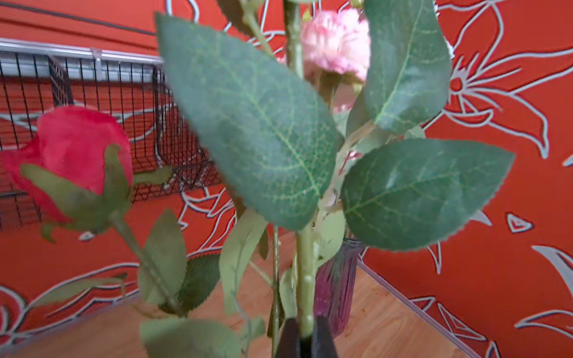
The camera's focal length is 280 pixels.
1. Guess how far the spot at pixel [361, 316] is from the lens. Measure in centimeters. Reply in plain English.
Close to 58.9 centimetres.
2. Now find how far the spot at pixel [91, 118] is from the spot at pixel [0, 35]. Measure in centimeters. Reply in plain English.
About 26.0 centimetres.
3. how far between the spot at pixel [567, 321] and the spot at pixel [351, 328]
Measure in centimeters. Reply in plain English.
Just about 39.1 centimetres.
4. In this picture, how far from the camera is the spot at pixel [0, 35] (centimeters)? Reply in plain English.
About 31.3 centimetres.
